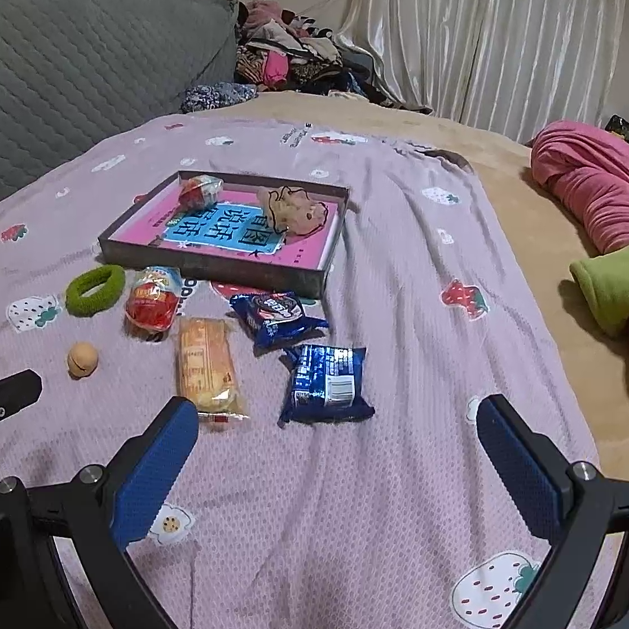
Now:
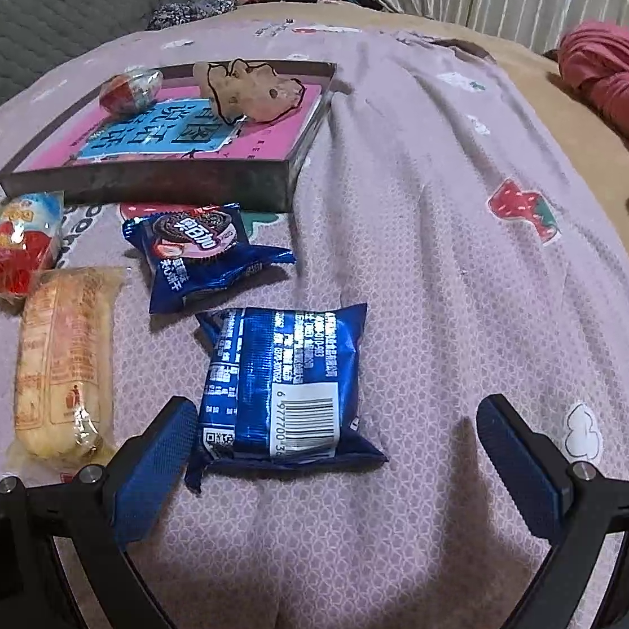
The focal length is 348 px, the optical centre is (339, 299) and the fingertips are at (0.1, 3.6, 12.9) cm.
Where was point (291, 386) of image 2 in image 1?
[333, 376]
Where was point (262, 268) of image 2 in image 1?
[312, 330]
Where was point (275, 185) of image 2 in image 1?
[315, 283]
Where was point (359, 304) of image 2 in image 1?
[362, 348]
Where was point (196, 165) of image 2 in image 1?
[263, 265]
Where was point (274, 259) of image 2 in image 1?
[318, 325]
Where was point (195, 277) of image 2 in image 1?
[280, 331]
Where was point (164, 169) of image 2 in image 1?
[240, 264]
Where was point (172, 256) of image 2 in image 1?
[270, 319]
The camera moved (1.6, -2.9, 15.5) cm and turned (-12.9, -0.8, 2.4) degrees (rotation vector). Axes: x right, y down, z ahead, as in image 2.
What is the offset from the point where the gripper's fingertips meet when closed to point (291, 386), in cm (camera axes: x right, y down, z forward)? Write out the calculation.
Match in image 1: (333, 376)
Lens distortion: small
Without the rotation = (333, 376) rotated by (12.9, 0.8, -2.4) degrees = (339, 297)
Shift in y = 297 − 386 = -89 px
Pixels from centre = 297 − 299 = -2 px
Depth = (focal length × move down − pixels from centre × move ahead) / shift = (348 × (-2.9) − (-2) × 15.5) / (-89) = (-1009.2 − (-31)) / (-89) = -978.2 / (-89) = 11.0 cm
Right of the camera = (x − centre x) × depth / focal length = (291 − 339) × 11.0 / 348 = -1.5 cm
Down from the camera = (y − centre y) × depth / focal length = (386 − 299) × 11.0 / 348 = 2.8 cm
Offset = (right, down, depth) − fingertips = (-1.5, 2.8, 11.0) − (0.1, 3.6, 12.9) = (-1.6, -0.8, -1.9) cm
Is that point where the fingertips would close? maybe
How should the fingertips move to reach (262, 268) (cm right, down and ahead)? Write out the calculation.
Match in image 1: (312, 330)
Lens distortion: small
Without the rotation = (312, 330) rotated by (12.9, 0.8, -2.4) degrees = (316, 252)
Shift in x = 316 − 262 = 54 px
Pixels from centre = 316 − 339 = -23 px
Depth = (focal length × move right − pixels from centre × move ahead) / shift = (348 × 1.6 − (-23) × 15.5) / 54 = (556.8 − (-356.5)) / 54 = 913.3 / 54 = 16.9 cm
Right of the camera ≈ -3.9 cm
Down from the camera ≈ -1.5 cm
Offset = (right, down, depth) − fingertips = (-3.9, -1.5, 16.9) − (0.1, 3.6, 12.9) = (-4.0, -5.1, 4.0) cm
Is that point where the fingertips would close? no
